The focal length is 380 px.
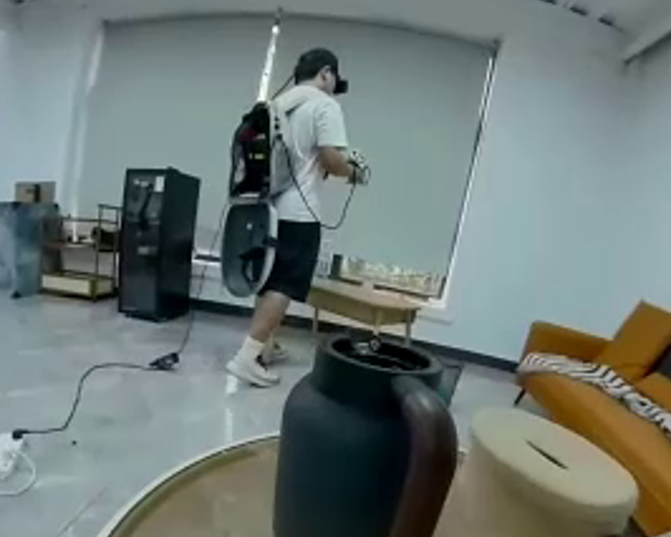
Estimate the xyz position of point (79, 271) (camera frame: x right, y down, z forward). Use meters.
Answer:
(-2.422, -0.107, 3.389)

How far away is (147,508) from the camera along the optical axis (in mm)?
320

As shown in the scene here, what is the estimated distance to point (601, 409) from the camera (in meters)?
1.182

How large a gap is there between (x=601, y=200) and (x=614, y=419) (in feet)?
7.450

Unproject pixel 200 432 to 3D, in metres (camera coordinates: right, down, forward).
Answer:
(-0.507, 0.569, 1.258)

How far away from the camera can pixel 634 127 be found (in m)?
2.537

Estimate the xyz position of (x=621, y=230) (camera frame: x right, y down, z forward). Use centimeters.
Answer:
(203.4, -40.3, 242.2)

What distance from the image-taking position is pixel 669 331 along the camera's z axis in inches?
60.40

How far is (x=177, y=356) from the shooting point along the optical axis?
1.995 m

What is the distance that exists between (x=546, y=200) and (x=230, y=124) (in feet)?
8.610

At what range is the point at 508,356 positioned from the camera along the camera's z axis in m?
2.890

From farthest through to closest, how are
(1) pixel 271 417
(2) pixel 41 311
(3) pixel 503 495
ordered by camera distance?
1. (2) pixel 41 311
2. (1) pixel 271 417
3. (3) pixel 503 495

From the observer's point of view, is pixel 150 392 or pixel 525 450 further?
pixel 150 392

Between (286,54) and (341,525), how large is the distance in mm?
3659

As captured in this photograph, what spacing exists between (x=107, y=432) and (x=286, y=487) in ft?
4.146

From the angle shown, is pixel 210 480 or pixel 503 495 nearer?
pixel 503 495

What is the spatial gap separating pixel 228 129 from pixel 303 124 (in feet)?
5.952

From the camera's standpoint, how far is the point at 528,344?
2036mm

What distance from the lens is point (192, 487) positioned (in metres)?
0.380

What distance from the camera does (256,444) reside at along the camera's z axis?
1.565 ft

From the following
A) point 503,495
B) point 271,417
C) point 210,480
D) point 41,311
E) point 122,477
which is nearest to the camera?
point 503,495

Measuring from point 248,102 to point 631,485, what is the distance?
358.8cm

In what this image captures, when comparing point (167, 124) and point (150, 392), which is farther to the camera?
point (167, 124)
